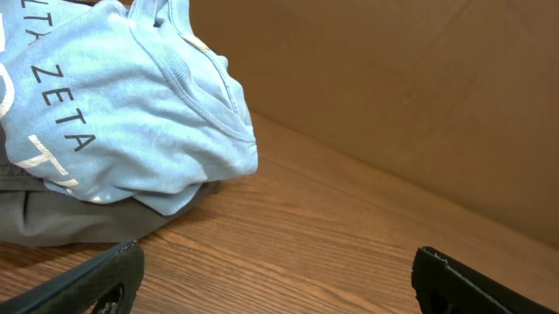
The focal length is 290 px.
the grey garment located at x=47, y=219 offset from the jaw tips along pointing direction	8 centimetres.
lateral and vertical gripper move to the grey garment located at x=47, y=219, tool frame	Left 16 centimetres, down 5 centimetres.
